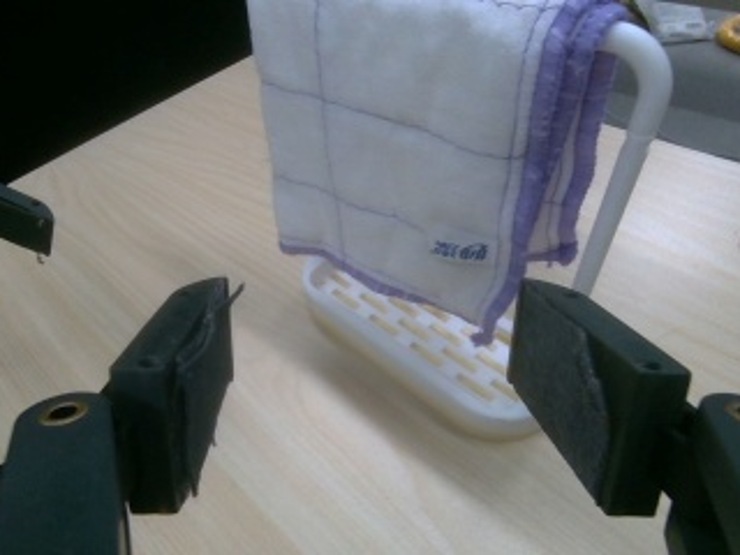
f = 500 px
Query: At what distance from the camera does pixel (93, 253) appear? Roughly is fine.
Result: It's 38 cm away.
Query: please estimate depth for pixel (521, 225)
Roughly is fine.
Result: Its depth is about 18 cm.
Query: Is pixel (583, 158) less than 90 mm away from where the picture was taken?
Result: no
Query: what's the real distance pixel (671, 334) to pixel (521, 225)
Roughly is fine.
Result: Close to 17 cm.
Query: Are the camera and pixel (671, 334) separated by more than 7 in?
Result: yes
